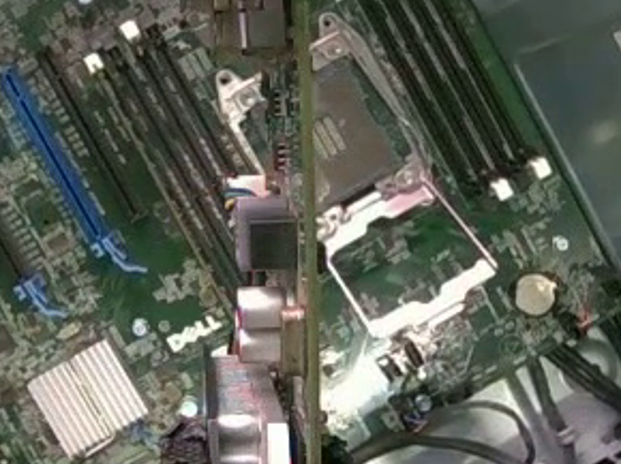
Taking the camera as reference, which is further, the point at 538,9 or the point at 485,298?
the point at 485,298

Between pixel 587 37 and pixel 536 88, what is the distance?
72 mm

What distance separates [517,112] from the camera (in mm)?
408

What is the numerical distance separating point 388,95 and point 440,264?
84mm

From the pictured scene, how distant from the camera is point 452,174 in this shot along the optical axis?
406 millimetres

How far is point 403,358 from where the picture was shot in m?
0.408

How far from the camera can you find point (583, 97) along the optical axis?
357mm

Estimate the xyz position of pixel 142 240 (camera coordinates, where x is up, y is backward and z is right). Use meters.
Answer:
(-0.004, -0.392, -0.079)

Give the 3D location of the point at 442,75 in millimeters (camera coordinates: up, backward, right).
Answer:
(73, -403, 61)

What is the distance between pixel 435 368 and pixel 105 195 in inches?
6.96

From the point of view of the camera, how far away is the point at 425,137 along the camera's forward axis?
0.404 metres

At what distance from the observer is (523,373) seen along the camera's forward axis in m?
0.429

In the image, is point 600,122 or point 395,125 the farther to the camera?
point 395,125

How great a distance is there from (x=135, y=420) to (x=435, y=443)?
0.457 ft

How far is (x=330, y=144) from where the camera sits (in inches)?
15.71

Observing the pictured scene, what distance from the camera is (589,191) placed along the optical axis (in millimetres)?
405

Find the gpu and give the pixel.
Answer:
[264, 234]
